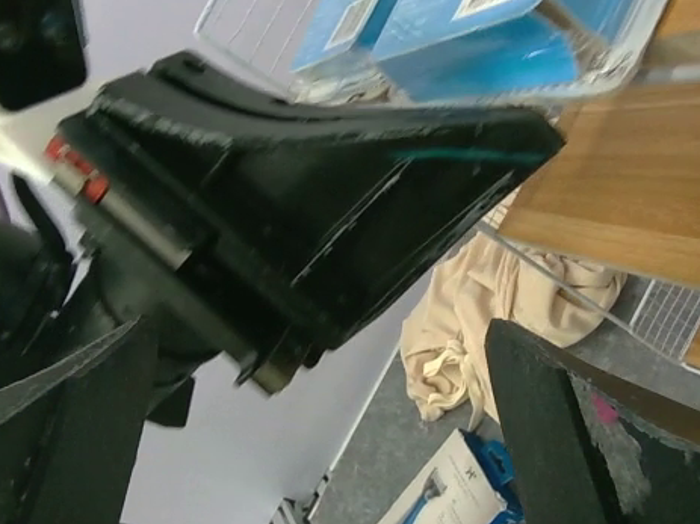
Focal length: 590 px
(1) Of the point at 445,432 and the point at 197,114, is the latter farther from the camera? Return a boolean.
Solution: False
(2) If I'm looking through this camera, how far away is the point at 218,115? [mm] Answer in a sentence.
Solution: The estimated depth of the point at 218,115 from the camera is 164 millimetres.
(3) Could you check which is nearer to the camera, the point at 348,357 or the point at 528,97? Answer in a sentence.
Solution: Measured from the camera, the closer of the point at 348,357 and the point at 528,97 is the point at 528,97.
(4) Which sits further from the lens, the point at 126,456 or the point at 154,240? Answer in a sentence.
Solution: Given the point at 154,240 and the point at 126,456, the farther one from the lens is the point at 154,240.
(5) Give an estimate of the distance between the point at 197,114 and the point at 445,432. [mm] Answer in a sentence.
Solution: Taking depth into account, the point at 197,114 and the point at 445,432 are 638 millimetres apart.
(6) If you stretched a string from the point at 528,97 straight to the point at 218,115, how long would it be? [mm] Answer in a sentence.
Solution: The direct distance between the point at 528,97 and the point at 218,115 works out to 85 millimetres.
